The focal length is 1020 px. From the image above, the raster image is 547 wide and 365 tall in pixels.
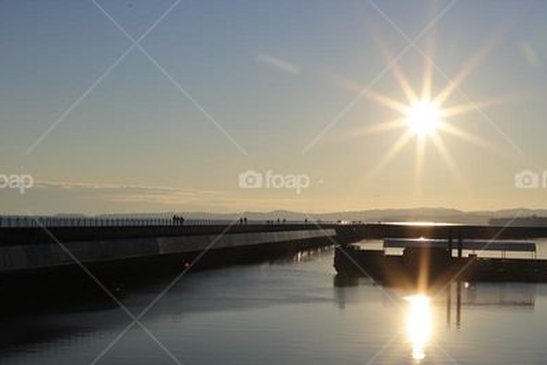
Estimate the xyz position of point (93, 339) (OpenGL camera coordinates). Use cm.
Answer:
(-859, -748, -4820)

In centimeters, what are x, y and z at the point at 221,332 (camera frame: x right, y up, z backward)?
(-275, -793, -5362)

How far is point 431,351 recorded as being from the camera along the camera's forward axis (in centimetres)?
4891

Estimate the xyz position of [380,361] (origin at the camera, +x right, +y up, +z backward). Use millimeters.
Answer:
(4689, -7872, -44750)

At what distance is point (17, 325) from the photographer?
52.7 meters

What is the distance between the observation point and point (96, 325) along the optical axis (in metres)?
54.2

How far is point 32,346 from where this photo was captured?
148 feet

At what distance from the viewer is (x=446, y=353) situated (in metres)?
48.7

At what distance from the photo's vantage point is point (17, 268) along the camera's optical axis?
2729 inches

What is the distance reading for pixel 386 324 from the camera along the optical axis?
63.1 m

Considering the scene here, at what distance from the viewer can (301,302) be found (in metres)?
77.0

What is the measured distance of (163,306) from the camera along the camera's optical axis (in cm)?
6819
